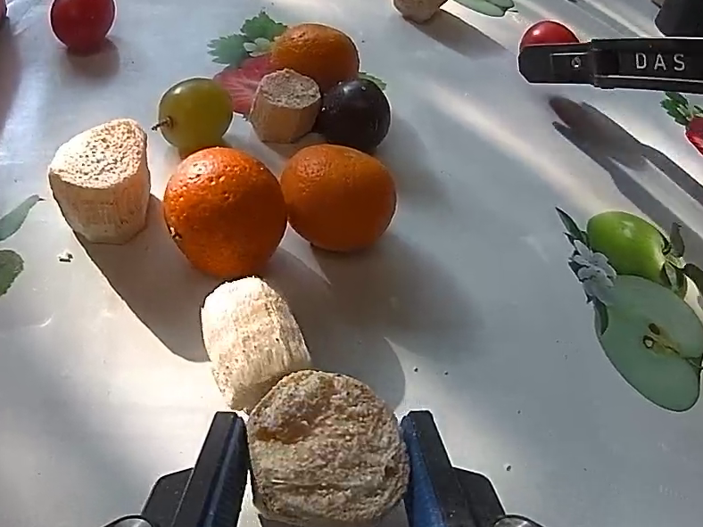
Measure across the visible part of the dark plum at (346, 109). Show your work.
Physical span ≈ 2.7 cm
Edges: (320, 101), (390, 122)
Apparent span = sqrt((390 - 320)^2 + (122 - 101)^2) = 73 px
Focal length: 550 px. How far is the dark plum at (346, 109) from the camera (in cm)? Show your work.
Depth = focal length * physical span / apparent span = 550 * 2.7 / 73 = 20.3 cm
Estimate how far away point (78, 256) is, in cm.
16.1
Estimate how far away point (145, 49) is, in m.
0.23
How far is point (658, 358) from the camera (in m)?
0.17
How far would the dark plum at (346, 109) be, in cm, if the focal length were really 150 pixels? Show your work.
Depth = focal length * physical span / apparent span = 150 * 2.7 / 73 = 5.5 cm
